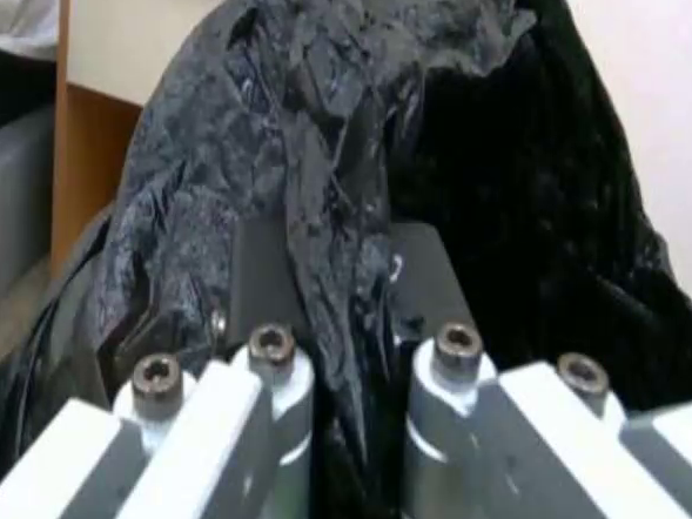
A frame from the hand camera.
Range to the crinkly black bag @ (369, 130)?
The camera sees the crinkly black bag @ (369, 130) at a depth of 12.2 centimetres.

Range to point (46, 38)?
The camera sees point (46, 38) at a depth of 69.1 centimetres.

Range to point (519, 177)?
The camera sees point (519, 177) at a depth of 16.6 centimetres.

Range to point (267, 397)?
The camera sees point (267, 397) at a depth of 8.6 centimetres.

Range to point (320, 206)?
The camera sees point (320, 206) at a depth of 11.3 centimetres.

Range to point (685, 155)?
The camera sees point (685, 155) at a depth of 99.6 centimetres.

